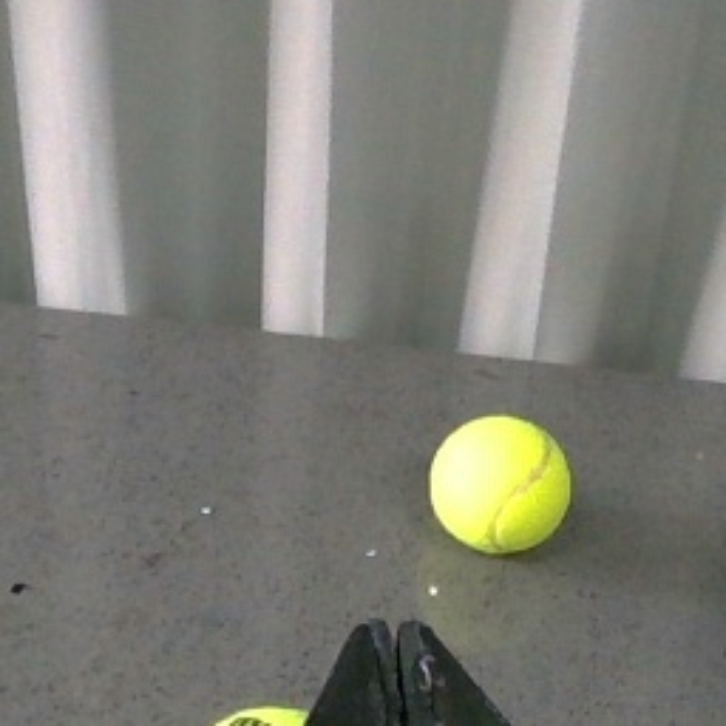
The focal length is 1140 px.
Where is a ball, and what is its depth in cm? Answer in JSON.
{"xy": [503, 486], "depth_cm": 52.8}
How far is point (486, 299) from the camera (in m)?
0.723
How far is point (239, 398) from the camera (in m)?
0.683
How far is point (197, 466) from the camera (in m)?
0.619
